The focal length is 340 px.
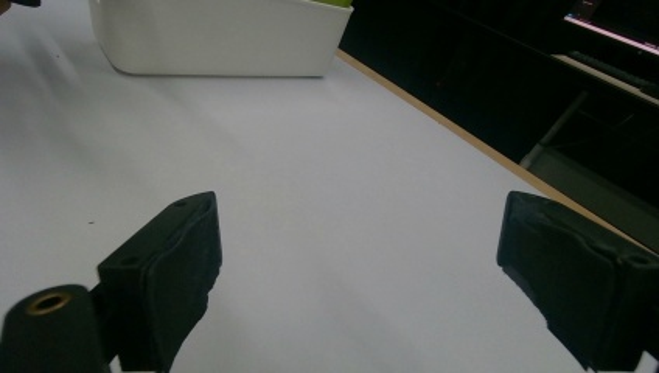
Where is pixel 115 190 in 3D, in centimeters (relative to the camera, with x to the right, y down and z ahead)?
(-13.2, 0.3, 20.9)

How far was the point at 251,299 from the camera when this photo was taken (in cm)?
18.3

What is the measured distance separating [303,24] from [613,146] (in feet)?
5.75

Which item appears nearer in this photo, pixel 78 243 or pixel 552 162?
pixel 78 243

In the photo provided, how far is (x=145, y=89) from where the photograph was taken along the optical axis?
0.31 metres

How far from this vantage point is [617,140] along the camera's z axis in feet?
4.96

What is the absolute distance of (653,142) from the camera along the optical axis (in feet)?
4.79

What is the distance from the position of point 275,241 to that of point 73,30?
331 millimetres

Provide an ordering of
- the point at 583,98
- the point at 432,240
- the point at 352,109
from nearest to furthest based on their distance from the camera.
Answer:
the point at 432,240 < the point at 352,109 < the point at 583,98

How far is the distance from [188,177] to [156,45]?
15.4cm

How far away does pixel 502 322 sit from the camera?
0.23 meters

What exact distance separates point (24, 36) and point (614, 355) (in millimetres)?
448

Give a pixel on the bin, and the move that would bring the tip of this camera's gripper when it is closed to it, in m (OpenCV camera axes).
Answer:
(221, 39), offset (-0.117, -0.155, 0.228)

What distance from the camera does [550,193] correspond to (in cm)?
46.1

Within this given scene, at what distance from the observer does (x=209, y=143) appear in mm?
276

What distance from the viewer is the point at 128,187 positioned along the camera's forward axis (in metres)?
0.21

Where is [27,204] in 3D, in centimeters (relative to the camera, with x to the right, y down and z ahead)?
(-16.4, 1.0, 18.2)

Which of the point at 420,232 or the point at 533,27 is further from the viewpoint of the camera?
the point at 533,27
